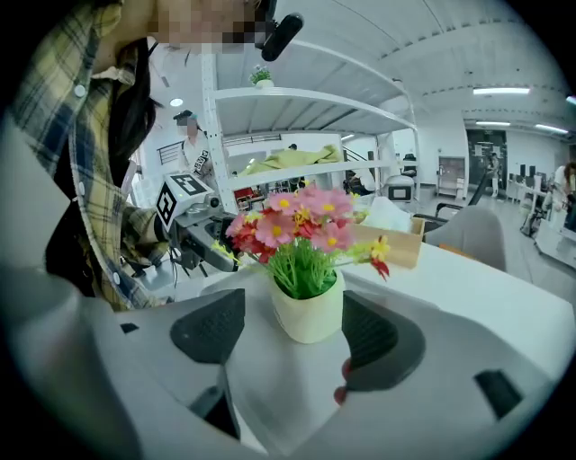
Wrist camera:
> What's nearer the camera in this picture, the surface at (315, 276) or the surface at (308, 130)?
the surface at (315, 276)
> Give me the depth of the pot at (310, 314).
about 0.140 metres
> How far into the scene is the surface at (388, 169), counting from the camera?
about 1.552 metres
